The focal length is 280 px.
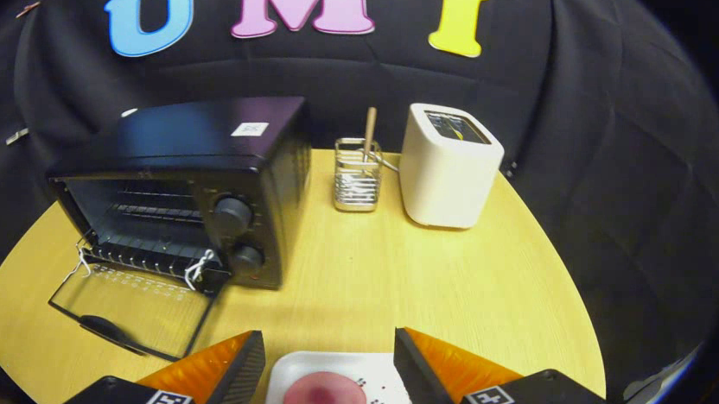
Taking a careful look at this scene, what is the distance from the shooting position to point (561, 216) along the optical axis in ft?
2.579

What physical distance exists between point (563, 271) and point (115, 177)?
2.033ft

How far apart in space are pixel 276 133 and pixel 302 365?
27.3cm

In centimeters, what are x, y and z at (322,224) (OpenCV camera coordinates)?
(-5.6, 3.9, 43.1)

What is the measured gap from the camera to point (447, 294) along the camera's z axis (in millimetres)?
327

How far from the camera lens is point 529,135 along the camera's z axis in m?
0.846

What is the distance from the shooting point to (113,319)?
24.0 centimetres

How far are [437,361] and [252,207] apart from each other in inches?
8.11

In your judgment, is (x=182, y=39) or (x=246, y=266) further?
(x=182, y=39)

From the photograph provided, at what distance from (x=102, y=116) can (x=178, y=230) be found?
71.4cm

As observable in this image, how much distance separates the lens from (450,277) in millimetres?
350

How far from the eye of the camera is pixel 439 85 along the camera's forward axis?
2.364ft

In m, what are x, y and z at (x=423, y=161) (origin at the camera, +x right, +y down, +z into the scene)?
(0.092, -0.067, 0.397)

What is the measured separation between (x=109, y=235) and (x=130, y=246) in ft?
0.238

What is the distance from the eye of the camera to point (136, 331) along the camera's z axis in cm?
23.7

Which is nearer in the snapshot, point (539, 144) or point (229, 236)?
point (229, 236)

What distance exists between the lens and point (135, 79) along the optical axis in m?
0.553

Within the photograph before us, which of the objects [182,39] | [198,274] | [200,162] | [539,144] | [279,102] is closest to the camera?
[200,162]

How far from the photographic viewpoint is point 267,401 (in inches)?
7.76

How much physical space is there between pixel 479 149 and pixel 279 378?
400 millimetres

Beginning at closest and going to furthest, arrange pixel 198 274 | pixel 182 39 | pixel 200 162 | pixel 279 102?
pixel 200 162 < pixel 198 274 < pixel 279 102 < pixel 182 39

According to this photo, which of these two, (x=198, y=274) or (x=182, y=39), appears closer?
(x=198, y=274)

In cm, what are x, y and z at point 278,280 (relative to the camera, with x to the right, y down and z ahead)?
(-9.4, 10.5, 31.1)
